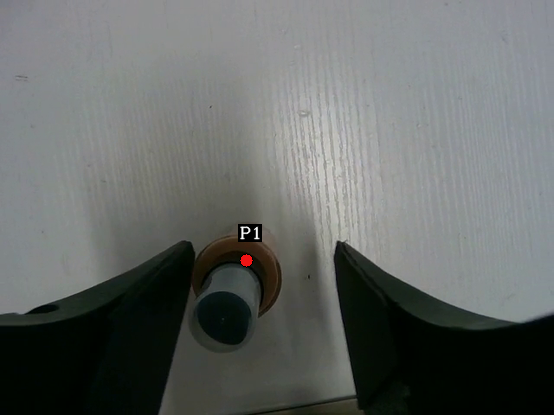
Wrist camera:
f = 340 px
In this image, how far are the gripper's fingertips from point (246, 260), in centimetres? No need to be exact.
roughly 2 cm

